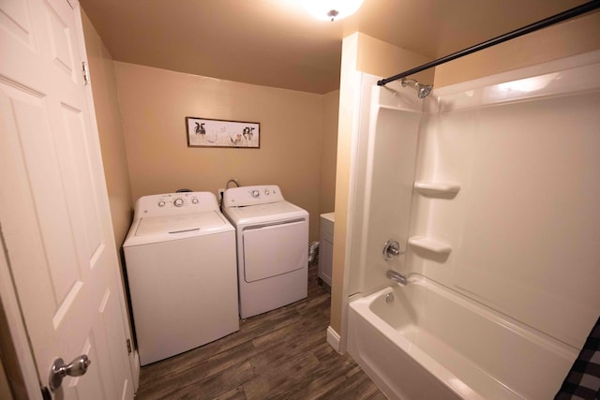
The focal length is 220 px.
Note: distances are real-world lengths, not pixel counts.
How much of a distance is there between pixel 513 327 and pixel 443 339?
470mm

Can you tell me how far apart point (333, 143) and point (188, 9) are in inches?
75.7

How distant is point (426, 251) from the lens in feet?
6.11

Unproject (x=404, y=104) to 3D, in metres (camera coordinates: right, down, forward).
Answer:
(0.73, -0.67, 1.56)

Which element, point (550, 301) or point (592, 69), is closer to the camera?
point (592, 69)

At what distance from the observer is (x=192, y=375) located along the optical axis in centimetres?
152

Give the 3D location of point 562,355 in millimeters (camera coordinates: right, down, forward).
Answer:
(1452, 862, 1239)

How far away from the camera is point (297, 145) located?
9.36ft

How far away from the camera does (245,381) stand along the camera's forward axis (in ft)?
4.84

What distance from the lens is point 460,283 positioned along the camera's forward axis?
66.1 inches

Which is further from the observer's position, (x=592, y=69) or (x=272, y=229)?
(x=272, y=229)

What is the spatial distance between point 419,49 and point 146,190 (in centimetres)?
257

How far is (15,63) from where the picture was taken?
0.54 meters

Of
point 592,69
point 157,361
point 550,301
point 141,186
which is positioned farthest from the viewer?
point 141,186

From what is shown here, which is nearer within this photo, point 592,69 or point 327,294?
point 592,69

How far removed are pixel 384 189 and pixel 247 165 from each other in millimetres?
1584

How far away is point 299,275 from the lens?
7.19 feet

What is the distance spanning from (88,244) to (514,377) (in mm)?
2407

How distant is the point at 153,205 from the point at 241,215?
2.51 ft

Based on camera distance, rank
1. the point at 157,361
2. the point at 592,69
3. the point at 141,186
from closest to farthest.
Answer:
1. the point at 592,69
2. the point at 157,361
3. the point at 141,186

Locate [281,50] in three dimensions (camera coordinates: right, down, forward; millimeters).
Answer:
(-132, -1082, 1613)

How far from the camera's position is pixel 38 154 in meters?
0.61

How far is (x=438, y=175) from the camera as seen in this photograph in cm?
175
